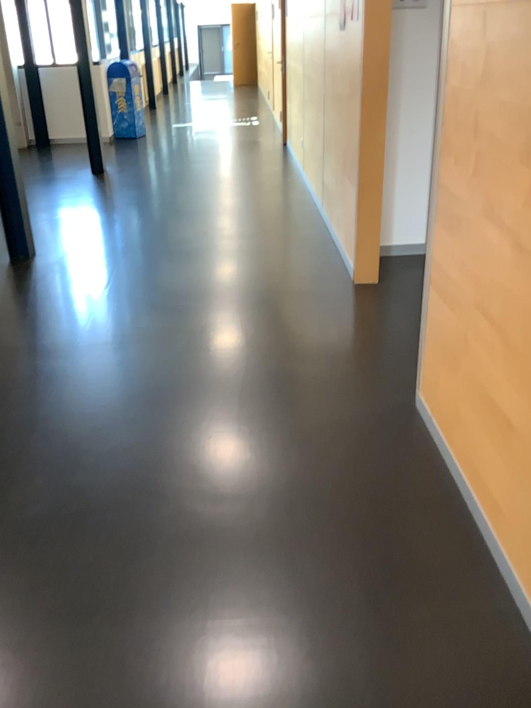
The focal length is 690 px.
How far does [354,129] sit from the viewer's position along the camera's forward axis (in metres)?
3.93

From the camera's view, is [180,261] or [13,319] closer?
[13,319]

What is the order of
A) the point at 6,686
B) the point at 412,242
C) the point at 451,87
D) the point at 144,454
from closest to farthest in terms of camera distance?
the point at 6,686 → the point at 451,87 → the point at 144,454 → the point at 412,242

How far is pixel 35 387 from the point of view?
3190 millimetres

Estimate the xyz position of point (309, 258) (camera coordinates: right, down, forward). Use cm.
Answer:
(31, -67, 480)

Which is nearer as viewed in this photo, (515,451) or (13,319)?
(515,451)

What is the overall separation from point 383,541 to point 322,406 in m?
0.87

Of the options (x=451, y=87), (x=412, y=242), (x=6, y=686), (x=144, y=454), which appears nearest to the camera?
(x=6, y=686)

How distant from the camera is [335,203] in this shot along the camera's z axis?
4.90 metres

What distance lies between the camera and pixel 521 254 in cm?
180

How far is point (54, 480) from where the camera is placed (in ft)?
8.37

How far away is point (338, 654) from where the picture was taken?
184 cm

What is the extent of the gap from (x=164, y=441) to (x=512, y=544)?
4.50 feet

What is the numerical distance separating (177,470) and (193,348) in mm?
1051

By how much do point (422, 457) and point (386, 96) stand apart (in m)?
2.59

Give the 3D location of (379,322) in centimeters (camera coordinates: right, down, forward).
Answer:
(63, -17, 379)

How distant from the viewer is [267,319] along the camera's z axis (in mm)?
3855

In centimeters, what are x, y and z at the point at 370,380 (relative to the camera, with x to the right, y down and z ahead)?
(49, 12, 321)

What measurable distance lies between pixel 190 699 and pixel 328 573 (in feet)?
1.85

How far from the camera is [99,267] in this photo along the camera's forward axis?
469cm

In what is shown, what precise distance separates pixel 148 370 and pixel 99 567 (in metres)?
1.31

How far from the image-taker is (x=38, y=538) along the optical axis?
2266mm

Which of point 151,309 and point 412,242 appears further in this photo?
point 412,242
